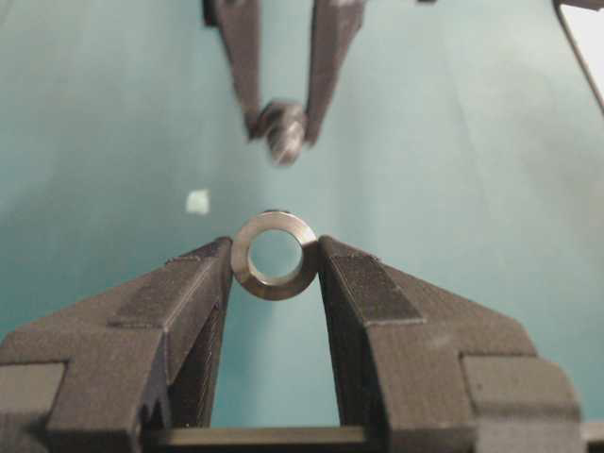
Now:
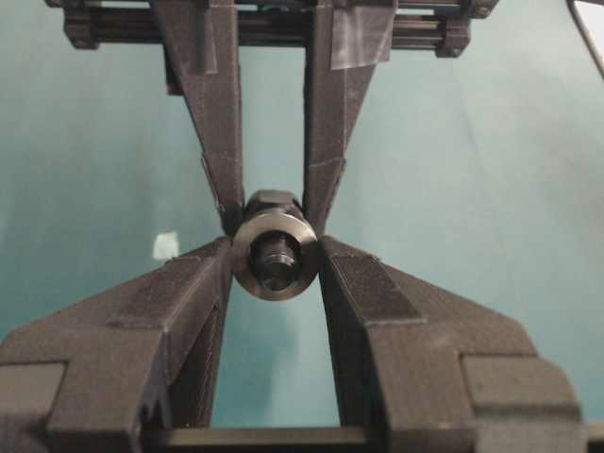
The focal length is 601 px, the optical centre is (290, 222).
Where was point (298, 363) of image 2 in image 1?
hidden
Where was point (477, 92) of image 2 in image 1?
[468, 82]
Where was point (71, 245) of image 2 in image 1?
[119, 198]
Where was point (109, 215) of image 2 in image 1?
[150, 175]
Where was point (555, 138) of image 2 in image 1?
[537, 121]
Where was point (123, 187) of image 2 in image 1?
[161, 153]
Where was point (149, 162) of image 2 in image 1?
[183, 134]
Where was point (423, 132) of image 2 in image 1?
[419, 114]
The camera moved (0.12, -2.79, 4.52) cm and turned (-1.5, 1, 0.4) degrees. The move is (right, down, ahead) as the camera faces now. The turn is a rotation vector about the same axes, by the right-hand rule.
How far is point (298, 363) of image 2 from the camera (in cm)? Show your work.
Same point in image 1: hidden, so can't triangulate
Depth ≈ 22.7 cm
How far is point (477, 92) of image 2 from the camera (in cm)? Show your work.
Same point in image 1: (468, 82)
Lens distortion: small
Without the rotation = (468, 82) rotated by (1.5, -1, -0.4) degrees = (457, 65)
Parallax in y = 65 - 92 = -27 px
Pixels from centre = 65 - 222 = -157 px
Depth = (focal length * move down - pixels from centre * move ahead) / parallax = (601 * (-2.79) - (-157) * 4.52) / (-27) = (-1676.79 - (-709.64)) / (-27) = -967.15 / (-27) = 35.8 cm
